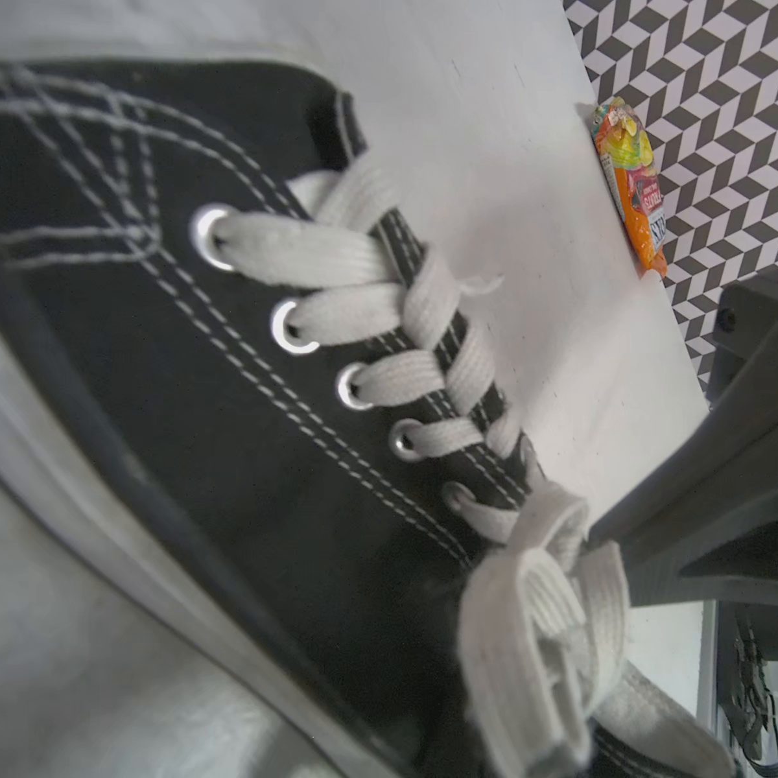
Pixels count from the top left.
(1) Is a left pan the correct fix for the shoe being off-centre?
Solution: Yes
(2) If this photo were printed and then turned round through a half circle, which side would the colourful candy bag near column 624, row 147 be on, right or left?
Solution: Left
